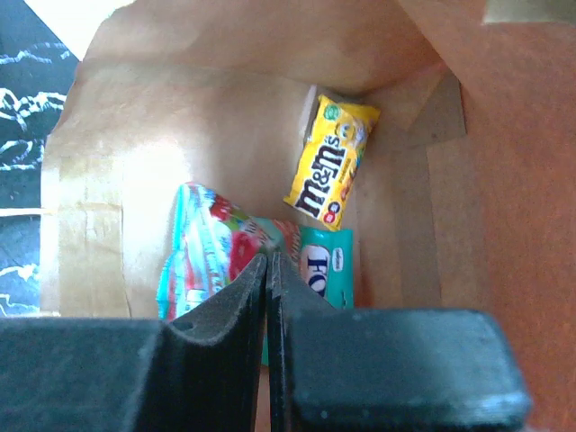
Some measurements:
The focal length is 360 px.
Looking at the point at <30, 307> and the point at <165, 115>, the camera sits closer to the point at <30, 307>.
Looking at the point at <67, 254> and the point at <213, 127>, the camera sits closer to the point at <67, 254>.
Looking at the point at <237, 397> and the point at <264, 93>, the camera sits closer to the point at <237, 397>.
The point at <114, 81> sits 29.0 cm from the camera.
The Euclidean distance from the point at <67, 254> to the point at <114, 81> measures 14.5 cm.
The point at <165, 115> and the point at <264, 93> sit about 9.3 cm from each other.
